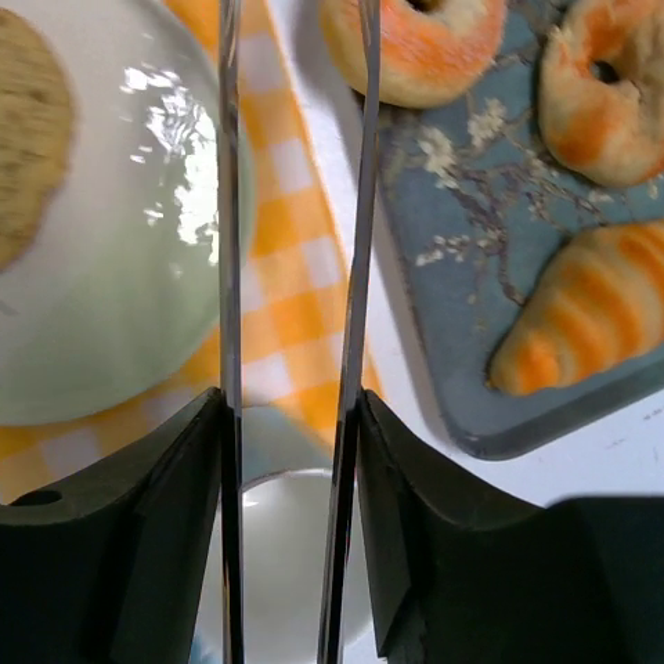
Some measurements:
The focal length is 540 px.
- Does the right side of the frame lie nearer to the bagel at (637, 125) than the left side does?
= yes
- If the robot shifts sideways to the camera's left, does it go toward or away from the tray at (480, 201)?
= away from
